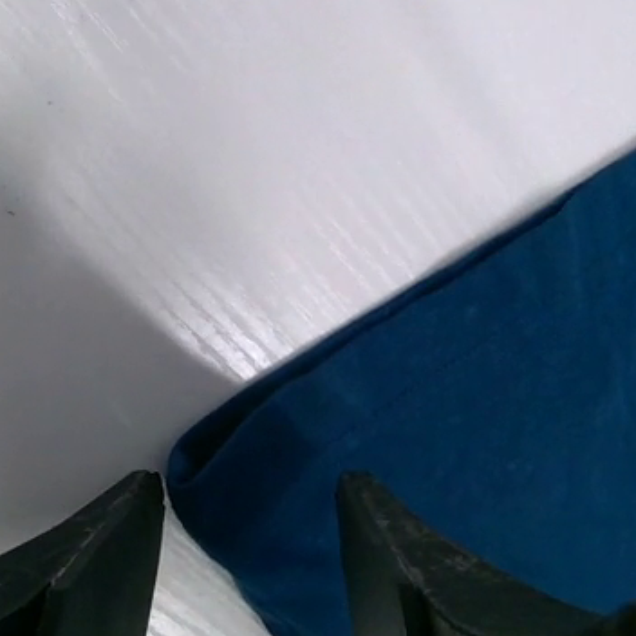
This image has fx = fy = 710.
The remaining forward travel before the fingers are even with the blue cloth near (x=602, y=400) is 4 cm.
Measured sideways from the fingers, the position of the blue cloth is 10 cm right.
